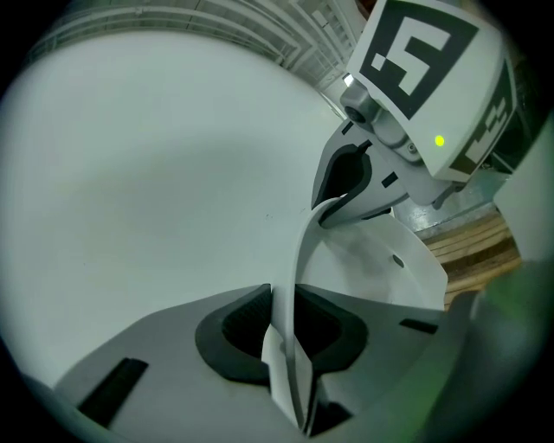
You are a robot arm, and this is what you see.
What's the range from the camera to the point at (327, 219)? Approximately 0.138 meters
Say how far the point at (320, 188) is from the point at (346, 136). Approximately 0.065 meters
Taking depth into account, what's the distance between the point at (327, 219) and the point at (340, 140)? Approximately 0.085 meters
Taking the point at (346, 136) as the reference, how far behind it is the point at (320, 188) in depth? Approximately 0.044 meters
0.07 meters: is the point at (340, 140) farther than that from the camera? Yes
i need the depth for the point at (322, 173) Approximately 0.146 meters
